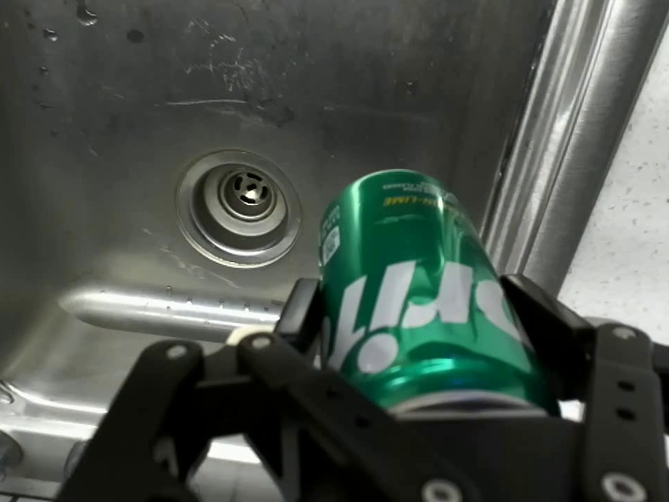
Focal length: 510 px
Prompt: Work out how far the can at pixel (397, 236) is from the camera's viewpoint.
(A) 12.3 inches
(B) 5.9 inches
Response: (B) 5.9 inches

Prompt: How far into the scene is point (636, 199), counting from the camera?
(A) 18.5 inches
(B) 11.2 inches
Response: (B) 11.2 inches

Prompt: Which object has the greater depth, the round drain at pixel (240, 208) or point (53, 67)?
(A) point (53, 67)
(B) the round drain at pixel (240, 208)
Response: (B) the round drain at pixel (240, 208)

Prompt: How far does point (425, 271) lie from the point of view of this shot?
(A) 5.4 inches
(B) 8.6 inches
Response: (A) 5.4 inches

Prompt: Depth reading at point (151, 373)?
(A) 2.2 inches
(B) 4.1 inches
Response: (B) 4.1 inches

